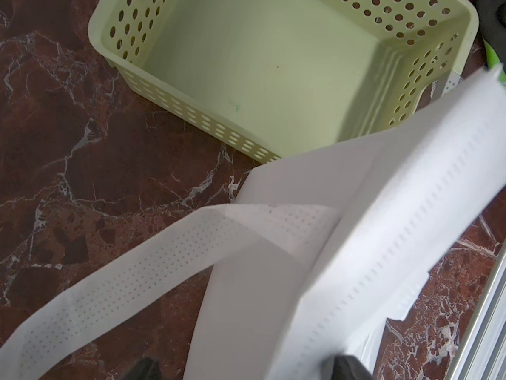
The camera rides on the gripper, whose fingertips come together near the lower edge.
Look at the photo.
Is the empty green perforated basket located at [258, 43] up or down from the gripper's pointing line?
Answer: up
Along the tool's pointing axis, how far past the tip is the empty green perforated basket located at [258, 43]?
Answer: 0.301 meters
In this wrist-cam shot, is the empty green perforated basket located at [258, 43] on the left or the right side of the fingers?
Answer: right
